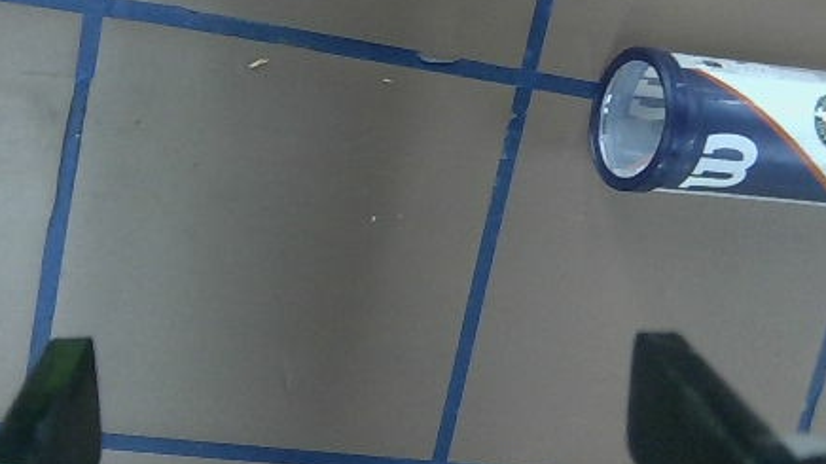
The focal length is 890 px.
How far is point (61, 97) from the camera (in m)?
0.459
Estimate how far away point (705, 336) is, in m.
0.545
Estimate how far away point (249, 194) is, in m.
0.484
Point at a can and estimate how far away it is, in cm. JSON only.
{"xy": [682, 120], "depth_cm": 43.7}
